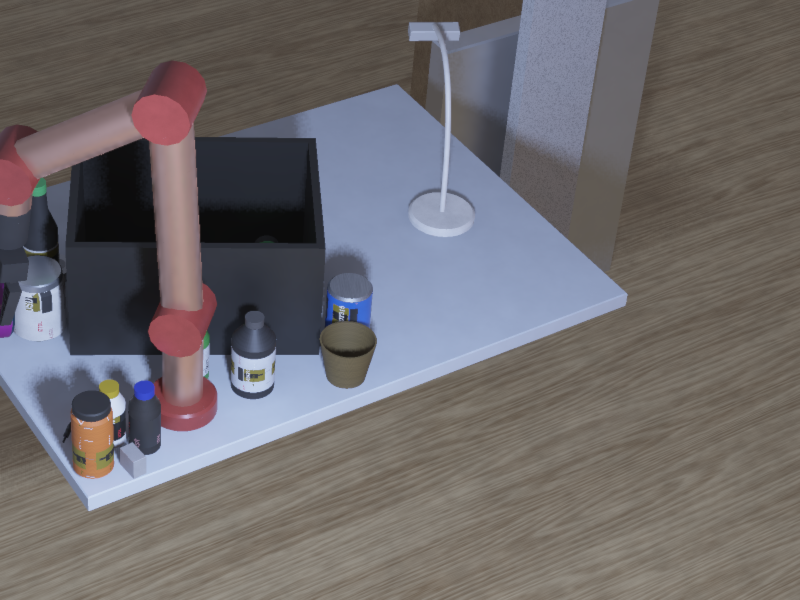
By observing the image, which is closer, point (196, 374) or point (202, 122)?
point (196, 374)

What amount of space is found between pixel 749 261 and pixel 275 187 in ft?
6.165

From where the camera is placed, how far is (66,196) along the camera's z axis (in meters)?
3.404

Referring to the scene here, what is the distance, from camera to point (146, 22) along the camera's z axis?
544.4 cm

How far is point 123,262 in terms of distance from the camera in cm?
297.0

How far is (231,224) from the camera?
10.826 feet

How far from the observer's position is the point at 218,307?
304.4 cm

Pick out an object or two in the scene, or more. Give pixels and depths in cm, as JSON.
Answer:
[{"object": "bottle", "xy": [145, 418], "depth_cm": 287.0}, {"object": "jar", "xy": [41, 301], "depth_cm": 304.2}]

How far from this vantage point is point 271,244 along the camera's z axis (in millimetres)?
2985

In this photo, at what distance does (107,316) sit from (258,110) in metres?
2.176

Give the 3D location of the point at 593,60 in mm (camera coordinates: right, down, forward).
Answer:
(413, -511, 4099)

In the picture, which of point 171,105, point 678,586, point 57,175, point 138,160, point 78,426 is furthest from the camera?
point 57,175

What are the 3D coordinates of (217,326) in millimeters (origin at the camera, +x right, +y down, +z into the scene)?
(-292, 42, 3068)

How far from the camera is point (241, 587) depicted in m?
3.836

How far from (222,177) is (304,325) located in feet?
1.066

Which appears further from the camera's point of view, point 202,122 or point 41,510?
point 202,122

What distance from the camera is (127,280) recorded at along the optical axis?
299.3 centimetres

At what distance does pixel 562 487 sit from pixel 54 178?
5.198 feet
